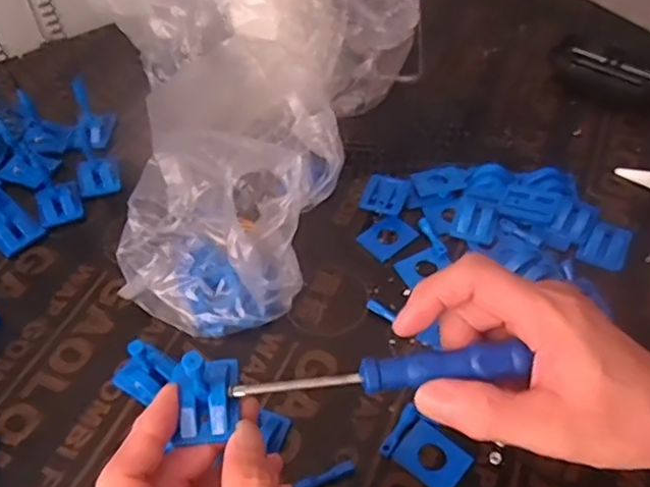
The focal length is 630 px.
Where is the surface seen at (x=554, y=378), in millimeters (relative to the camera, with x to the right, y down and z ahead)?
(110, 65, 300)

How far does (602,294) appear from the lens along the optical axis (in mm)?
456

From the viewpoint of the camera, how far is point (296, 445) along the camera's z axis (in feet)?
1.314

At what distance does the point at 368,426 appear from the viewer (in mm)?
402

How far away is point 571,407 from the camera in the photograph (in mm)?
296

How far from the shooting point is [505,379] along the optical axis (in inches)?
12.30

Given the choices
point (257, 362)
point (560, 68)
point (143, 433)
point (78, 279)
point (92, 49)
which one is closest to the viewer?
point (143, 433)

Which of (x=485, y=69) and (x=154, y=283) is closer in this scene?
(x=154, y=283)

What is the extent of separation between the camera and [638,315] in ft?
1.463

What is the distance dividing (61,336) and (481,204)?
0.336 metres

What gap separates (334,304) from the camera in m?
0.468

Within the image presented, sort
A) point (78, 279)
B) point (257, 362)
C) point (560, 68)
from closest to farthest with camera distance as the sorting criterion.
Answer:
1. point (257, 362)
2. point (78, 279)
3. point (560, 68)

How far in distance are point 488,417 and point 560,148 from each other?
1.117 feet

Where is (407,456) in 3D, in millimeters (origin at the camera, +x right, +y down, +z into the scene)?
(51, 132, 389)

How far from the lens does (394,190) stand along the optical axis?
529 mm

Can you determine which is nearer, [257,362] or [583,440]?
[583,440]

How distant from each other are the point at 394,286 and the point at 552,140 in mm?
219

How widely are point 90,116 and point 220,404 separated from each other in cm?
37.4

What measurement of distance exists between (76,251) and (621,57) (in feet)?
1.756

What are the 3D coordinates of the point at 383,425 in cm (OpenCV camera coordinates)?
(3.7, 11.5, 39.9)

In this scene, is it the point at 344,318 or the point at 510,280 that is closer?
the point at 510,280

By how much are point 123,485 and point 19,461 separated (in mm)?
166

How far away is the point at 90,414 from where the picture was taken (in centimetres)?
42.2
